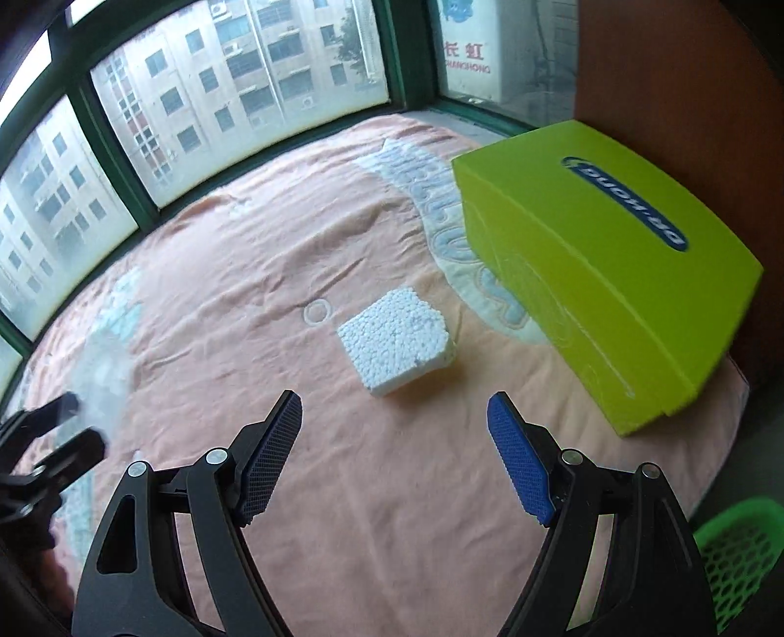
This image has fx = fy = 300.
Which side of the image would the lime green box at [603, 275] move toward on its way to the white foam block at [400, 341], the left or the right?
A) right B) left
B)

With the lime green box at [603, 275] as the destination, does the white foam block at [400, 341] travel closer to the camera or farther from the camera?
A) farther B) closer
B)

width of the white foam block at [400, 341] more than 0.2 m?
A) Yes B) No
B)

